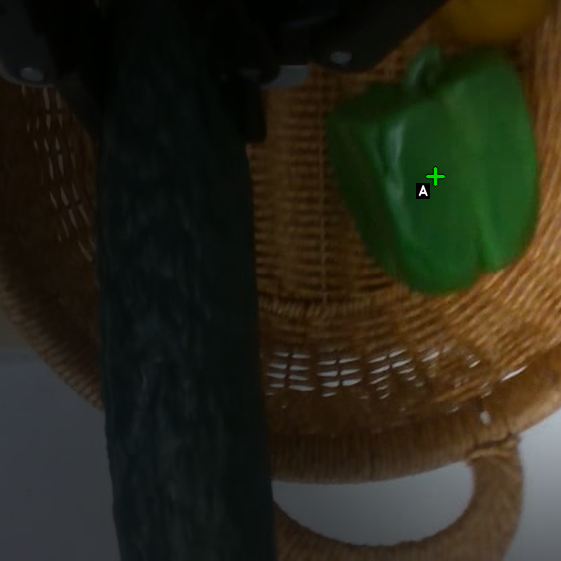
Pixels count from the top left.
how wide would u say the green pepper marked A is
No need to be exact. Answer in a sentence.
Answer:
The estimated width of the green pepper marked A is 8 centimeters.
